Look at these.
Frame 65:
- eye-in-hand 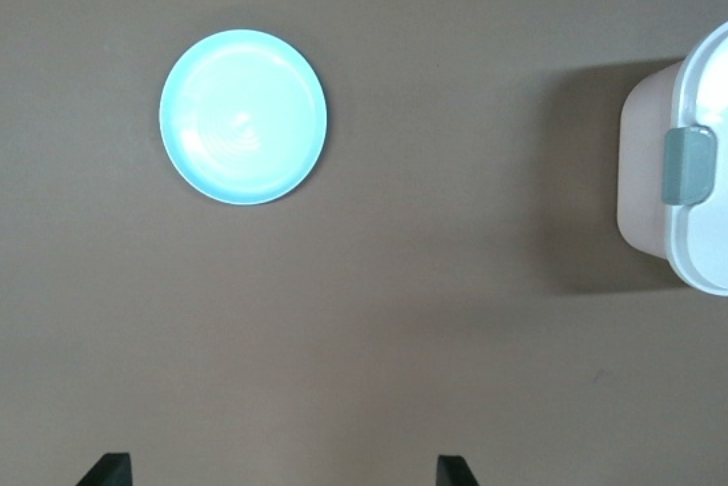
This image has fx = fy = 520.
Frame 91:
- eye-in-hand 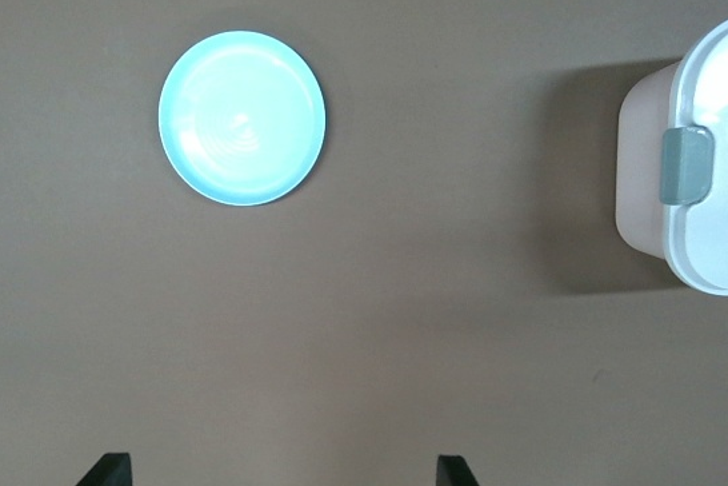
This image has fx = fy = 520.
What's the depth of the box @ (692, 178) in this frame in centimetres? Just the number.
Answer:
43.8
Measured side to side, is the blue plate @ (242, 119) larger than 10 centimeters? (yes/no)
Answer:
yes
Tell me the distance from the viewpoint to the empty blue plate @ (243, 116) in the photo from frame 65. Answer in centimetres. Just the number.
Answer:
57.7
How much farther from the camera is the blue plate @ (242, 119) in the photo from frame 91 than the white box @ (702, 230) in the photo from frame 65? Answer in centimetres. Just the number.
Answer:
13.1
